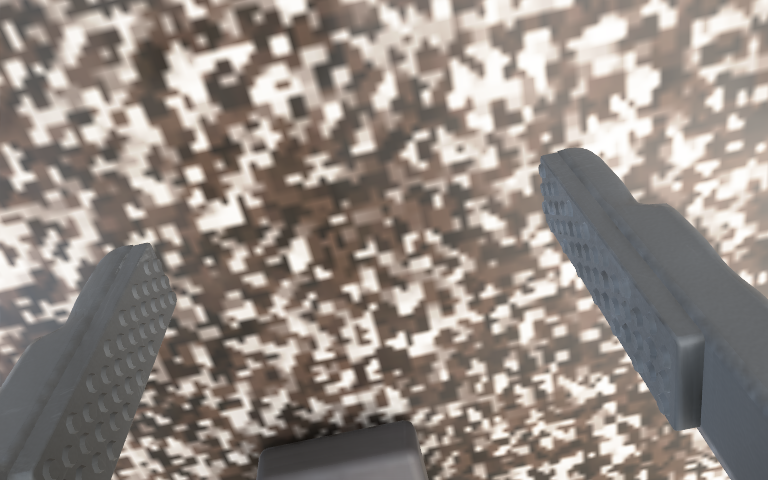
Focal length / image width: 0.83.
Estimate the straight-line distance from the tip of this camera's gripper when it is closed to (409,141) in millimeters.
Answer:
44

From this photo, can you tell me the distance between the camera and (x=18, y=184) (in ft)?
0.549

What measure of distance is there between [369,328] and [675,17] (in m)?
0.119

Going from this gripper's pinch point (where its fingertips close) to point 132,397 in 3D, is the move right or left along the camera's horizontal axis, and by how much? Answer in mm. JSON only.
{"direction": "left", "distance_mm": 36}

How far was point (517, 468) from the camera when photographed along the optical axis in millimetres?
233

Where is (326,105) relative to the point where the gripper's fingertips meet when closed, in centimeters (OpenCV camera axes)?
(-0.8, -3.2, 2.8)

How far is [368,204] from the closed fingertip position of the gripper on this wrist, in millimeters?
43

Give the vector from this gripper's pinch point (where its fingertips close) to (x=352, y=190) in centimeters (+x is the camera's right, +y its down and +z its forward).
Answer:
(-0.2, -1.2, 4.0)

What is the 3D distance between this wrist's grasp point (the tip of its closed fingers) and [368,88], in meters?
0.045

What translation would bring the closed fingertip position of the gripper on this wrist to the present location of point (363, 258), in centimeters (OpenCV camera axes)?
(0.1, 0.7, 5.1)

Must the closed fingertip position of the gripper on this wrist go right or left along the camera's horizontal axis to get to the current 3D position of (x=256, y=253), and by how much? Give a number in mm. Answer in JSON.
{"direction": "left", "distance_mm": 29}

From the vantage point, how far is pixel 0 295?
183 millimetres

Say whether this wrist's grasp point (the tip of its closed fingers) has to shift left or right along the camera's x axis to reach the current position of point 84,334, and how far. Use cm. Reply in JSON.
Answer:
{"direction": "left", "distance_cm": 4.3}

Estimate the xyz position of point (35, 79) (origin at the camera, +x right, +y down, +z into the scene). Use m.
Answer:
(-0.084, -0.039, 0.155)

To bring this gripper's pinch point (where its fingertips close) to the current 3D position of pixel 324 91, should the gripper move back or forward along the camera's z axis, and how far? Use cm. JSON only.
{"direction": "forward", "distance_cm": 2.6}

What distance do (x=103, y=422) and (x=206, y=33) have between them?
94 millimetres

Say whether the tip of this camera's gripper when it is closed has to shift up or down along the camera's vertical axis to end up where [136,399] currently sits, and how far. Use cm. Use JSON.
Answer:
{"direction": "down", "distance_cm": 3.0}

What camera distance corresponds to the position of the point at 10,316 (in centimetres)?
18.7

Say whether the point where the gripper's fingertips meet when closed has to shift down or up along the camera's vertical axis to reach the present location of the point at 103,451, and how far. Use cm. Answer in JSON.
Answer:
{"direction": "down", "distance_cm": 3.4}

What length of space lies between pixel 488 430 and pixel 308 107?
0.423 feet
